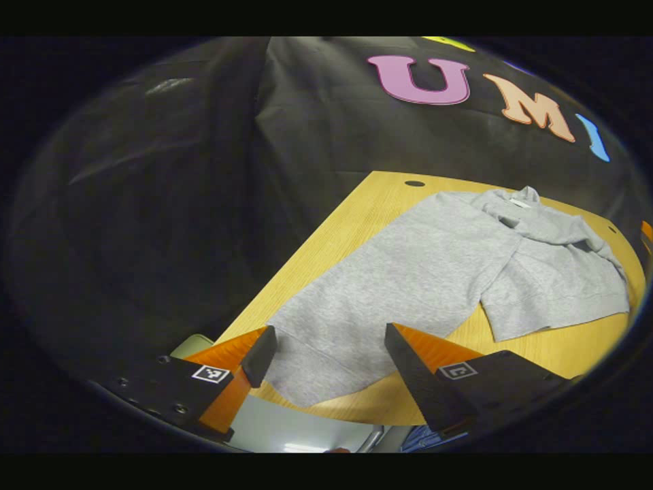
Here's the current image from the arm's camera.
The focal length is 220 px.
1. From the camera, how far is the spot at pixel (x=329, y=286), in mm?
Measured from the camera, the spot at pixel (x=329, y=286) is 206 millimetres away.
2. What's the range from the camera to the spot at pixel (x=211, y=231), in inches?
In camera coordinates, the spot at pixel (x=211, y=231) has a depth of 19.2 inches.
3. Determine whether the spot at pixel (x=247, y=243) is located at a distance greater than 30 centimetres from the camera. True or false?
true
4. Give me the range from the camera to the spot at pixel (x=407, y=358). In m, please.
Looking through the camera, the spot at pixel (x=407, y=358) is about 0.099 metres away.
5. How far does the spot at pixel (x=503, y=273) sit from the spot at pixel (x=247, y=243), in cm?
The actual distance between the spot at pixel (x=247, y=243) and the spot at pixel (x=503, y=273) is close to 64.1 centimetres.
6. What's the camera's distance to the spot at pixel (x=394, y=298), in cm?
Seen from the camera, the spot at pixel (x=394, y=298) lies at a depth of 18.9 centimetres.
